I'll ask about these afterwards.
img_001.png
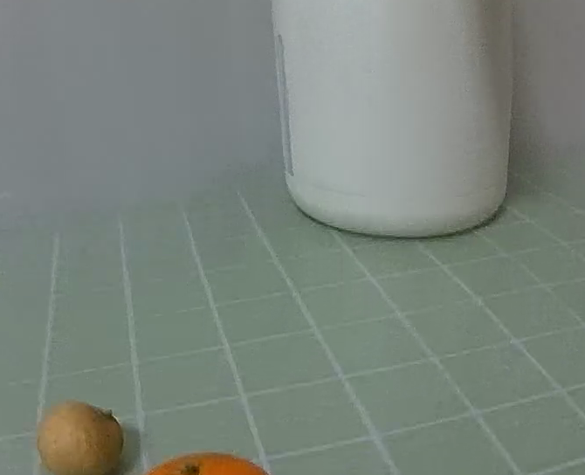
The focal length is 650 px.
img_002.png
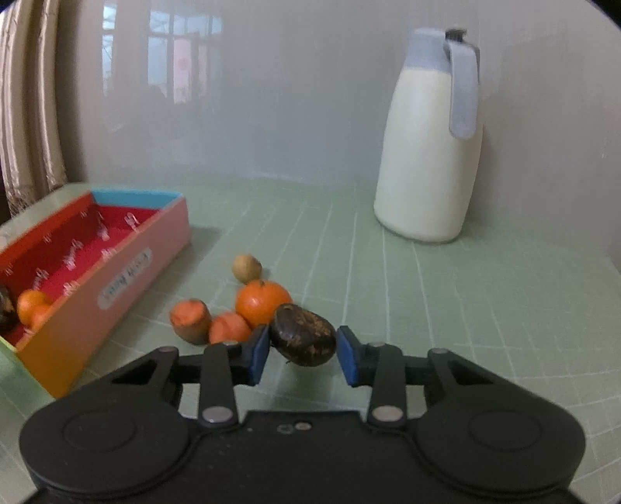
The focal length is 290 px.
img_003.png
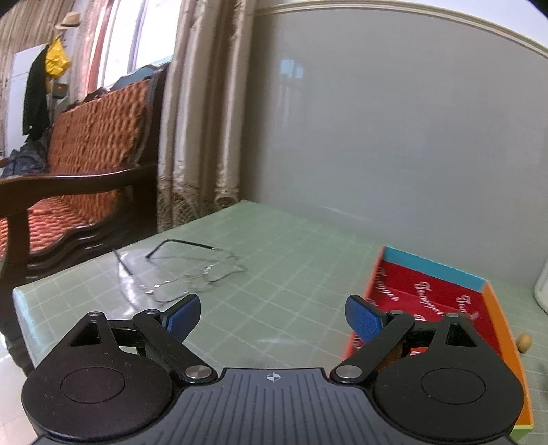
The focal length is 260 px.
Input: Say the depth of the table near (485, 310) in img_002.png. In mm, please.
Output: 245 mm.
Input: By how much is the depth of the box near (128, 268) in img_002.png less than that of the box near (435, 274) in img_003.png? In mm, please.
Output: 81 mm.
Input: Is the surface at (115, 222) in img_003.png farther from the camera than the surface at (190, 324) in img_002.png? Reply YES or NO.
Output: YES.
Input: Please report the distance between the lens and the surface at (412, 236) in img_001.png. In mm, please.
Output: 346 mm.
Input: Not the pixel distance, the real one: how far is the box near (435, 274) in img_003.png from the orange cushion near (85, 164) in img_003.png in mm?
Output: 1185 mm.
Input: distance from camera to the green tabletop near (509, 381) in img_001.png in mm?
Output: 232 mm.
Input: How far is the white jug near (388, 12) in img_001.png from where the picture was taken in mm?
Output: 298 mm.
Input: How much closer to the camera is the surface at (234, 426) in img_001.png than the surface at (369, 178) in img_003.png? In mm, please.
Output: 305 mm.
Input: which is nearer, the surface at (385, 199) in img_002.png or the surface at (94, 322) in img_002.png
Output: The surface at (94, 322) in img_002.png.
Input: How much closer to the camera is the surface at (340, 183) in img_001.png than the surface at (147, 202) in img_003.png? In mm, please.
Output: 323 mm.
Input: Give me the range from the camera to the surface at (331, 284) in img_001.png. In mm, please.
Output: 304 mm.
